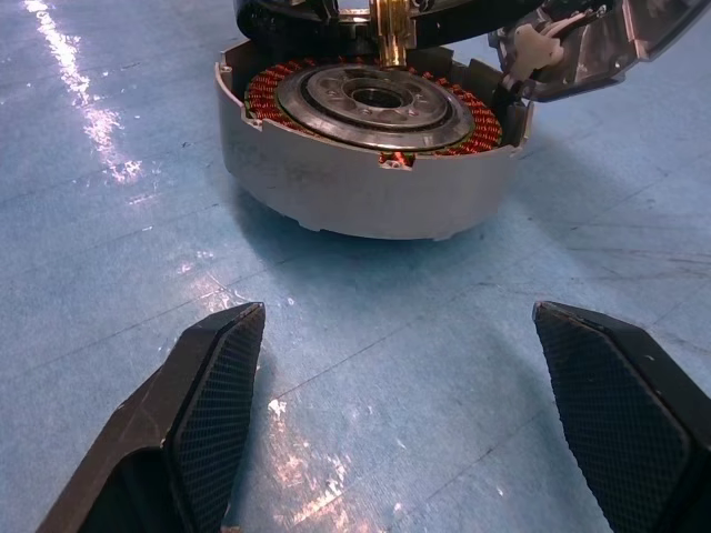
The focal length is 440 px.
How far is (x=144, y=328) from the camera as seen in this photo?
11.9 cm

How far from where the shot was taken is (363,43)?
148 mm

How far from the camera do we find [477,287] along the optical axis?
133 mm

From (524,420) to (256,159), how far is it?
0.10 m

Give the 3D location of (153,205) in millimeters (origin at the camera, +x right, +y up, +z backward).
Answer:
(-66, 21, -146)

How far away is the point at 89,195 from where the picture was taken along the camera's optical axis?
14.8 centimetres

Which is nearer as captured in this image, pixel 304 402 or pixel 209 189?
pixel 304 402

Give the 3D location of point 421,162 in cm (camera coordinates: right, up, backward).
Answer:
(1.7, 2.6, -10.7)

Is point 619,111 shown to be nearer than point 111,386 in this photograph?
No

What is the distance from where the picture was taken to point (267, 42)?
14.4 cm

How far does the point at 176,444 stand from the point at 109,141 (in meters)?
0.15

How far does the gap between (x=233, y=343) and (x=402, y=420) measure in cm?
4.9

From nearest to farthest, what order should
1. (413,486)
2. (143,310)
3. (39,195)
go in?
(413,486) < (143,310) < (39,195)

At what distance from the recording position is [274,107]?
0.378 feet

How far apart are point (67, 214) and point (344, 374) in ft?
0.35

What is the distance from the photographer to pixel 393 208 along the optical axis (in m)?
0.11

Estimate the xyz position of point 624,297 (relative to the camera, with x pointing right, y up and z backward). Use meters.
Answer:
(0.085, -0.009, -0.134)

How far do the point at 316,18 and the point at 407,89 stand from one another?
0.04 metres

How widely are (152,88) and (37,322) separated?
11.7 centimetres

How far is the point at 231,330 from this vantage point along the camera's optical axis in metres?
0.08

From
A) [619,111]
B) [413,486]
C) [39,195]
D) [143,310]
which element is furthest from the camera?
[619,111]

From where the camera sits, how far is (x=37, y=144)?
6.39 inches
